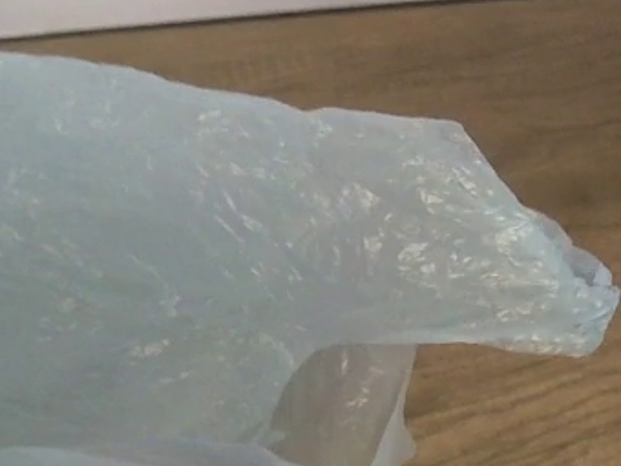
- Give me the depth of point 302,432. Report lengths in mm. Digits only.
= 313
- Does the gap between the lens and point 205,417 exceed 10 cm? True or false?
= true
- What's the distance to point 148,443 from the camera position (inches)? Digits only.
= 11.3
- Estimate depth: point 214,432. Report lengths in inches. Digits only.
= 11.5
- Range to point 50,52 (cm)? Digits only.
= 54.7
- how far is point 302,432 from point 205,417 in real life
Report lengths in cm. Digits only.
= 4.5
